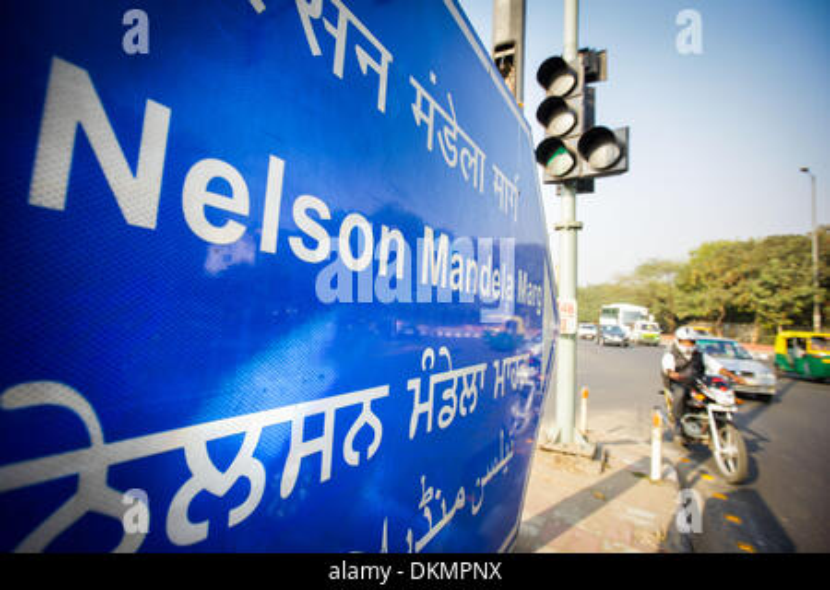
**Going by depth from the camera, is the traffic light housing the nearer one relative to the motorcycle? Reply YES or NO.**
YES

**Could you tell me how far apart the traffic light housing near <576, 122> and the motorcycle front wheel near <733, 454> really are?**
Around 378 centimeters

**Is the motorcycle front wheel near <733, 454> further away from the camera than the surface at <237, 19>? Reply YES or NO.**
YES

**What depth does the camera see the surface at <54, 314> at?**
Around 119 centimeters

